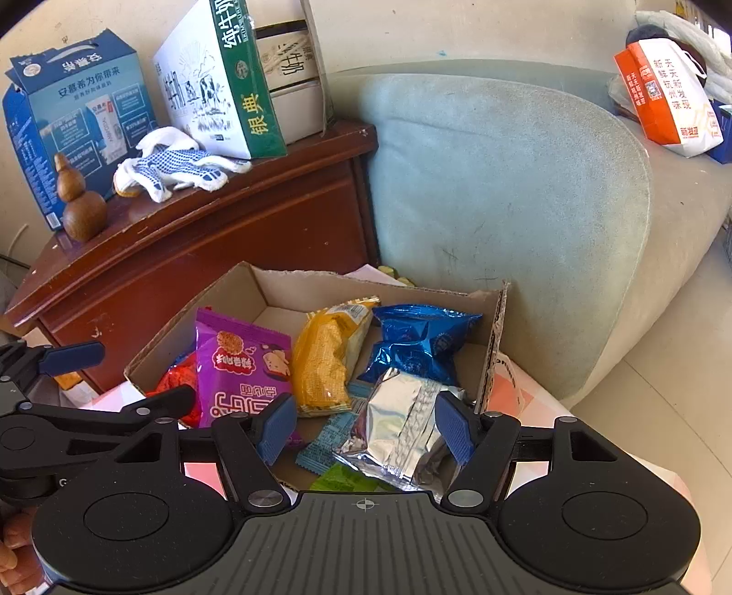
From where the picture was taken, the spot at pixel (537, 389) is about 0.27 metres away.
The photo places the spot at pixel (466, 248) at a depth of 0.30 metres.
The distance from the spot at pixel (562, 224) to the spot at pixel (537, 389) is 0.15 metres.
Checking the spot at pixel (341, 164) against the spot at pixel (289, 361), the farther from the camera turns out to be the spot at pixel (341, 164).
